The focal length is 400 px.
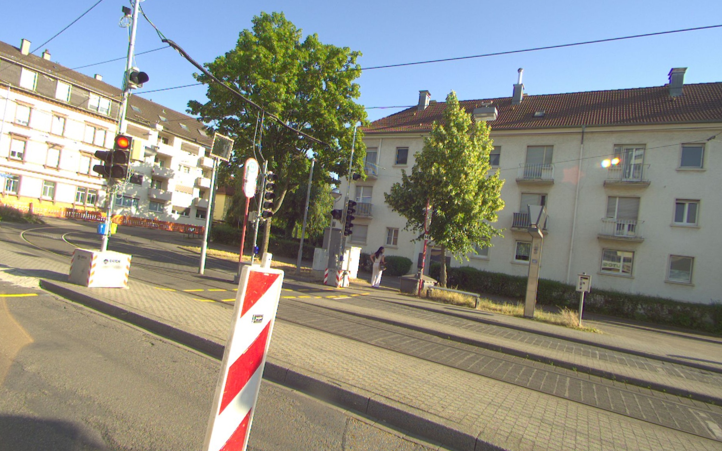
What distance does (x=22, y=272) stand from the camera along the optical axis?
752cm

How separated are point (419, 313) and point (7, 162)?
148ft

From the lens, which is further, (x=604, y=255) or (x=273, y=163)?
(x=604, y=255)

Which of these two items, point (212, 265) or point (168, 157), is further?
point (168, 157)

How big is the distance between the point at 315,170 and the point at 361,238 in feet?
38.8

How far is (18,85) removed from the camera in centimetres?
3815

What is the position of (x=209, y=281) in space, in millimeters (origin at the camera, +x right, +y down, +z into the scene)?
(-4411, 1576, 11468)

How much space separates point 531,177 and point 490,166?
9.39 m

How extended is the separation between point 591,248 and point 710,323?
6245mm

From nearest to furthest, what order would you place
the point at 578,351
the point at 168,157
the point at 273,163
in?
the point at 578,351, the point at 273,163, the point at 168,157

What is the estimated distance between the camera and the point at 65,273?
828cm

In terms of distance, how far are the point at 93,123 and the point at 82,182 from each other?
20.8ft

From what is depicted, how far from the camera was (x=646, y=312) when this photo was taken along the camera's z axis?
1817 cm

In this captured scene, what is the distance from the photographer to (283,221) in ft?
132

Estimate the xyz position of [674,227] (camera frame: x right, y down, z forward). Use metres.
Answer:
(16.54, 0.14, 21.36)

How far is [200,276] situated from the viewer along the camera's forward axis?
12.4 metres

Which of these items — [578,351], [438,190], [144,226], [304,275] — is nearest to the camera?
[578,351]

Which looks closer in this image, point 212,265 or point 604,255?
point 212,265

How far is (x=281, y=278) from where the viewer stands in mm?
15668

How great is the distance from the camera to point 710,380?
8079 mm

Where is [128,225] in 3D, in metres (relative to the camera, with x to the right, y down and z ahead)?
(-24.57, 0.06, 41.62)

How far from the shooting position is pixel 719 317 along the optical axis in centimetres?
1702

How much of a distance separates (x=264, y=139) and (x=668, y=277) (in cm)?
2232
